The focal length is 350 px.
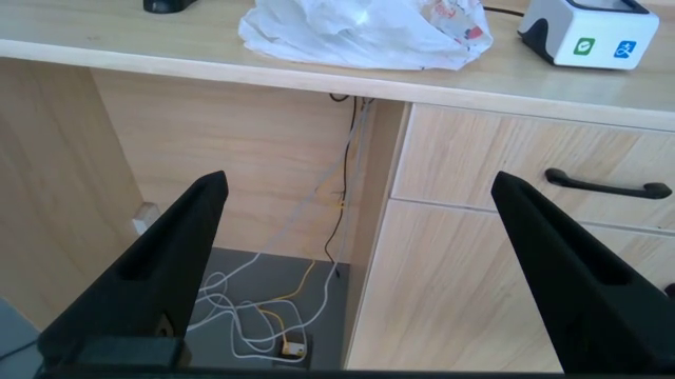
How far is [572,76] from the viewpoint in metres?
0.36

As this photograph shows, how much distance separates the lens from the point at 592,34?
360 millimetres

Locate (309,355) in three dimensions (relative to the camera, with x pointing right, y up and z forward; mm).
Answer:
(-93, -491, 1058)

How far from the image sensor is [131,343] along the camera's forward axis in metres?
0.06

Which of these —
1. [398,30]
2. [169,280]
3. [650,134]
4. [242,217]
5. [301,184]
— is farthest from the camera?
[242,217]

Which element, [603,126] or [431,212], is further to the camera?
[431,212]

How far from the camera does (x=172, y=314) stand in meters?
0.09

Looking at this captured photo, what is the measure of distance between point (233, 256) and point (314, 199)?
1.385ft

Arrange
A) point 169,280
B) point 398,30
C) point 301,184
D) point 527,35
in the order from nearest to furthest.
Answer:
point 169,280
point 398,30
point 527,35
point 301,184

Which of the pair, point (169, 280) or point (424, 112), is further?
point (424, 112)

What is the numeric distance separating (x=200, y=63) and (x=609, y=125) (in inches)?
14.58

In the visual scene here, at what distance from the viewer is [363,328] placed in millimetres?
634

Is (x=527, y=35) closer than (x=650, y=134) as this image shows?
No

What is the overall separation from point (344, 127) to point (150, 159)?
611mm

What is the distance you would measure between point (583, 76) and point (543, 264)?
354mm

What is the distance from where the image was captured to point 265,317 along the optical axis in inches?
44.32

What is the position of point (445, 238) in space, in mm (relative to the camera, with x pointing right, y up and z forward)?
(132, -55, 436)

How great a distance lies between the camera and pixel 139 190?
1.14 m

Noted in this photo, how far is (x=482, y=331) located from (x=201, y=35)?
1.934 feet

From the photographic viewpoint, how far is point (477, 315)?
54.4cm

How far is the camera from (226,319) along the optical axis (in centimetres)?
112.0

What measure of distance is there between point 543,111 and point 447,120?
0.08m

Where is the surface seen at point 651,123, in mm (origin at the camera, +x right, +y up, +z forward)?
(279, 63, 314)
